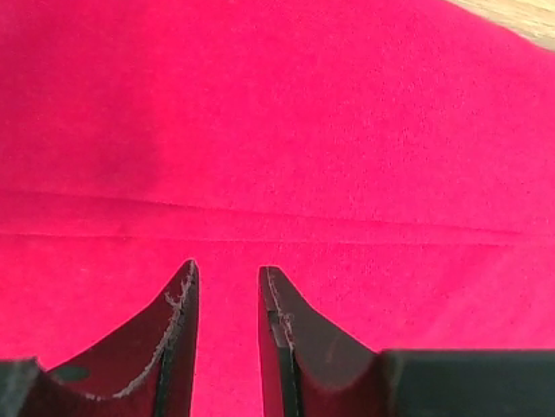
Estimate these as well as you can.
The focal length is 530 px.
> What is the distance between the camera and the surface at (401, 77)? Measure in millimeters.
221 millimeters.
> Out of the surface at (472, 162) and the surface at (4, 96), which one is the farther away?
The surface at (472, 162).
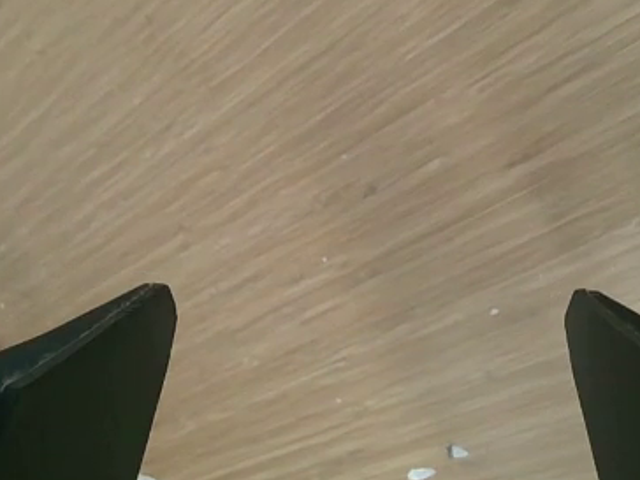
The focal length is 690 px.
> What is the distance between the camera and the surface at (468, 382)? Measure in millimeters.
352 millimeters.
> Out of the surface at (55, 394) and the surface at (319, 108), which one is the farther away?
The surface at (319, 108).
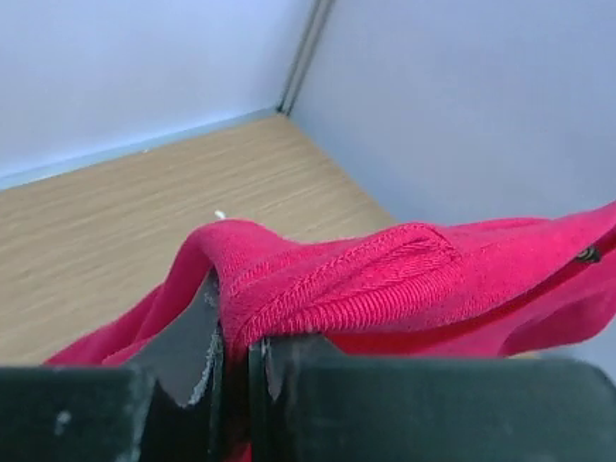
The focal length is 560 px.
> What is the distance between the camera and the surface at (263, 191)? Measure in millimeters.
978 millimeters.
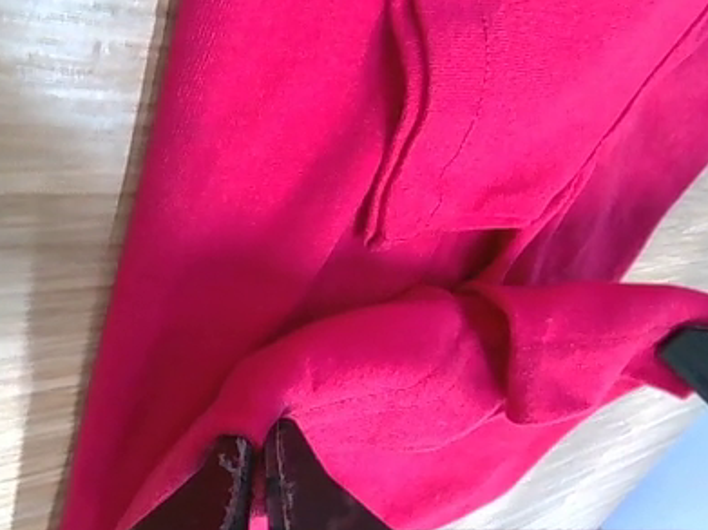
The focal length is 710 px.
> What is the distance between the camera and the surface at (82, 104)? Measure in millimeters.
121 millimeters.
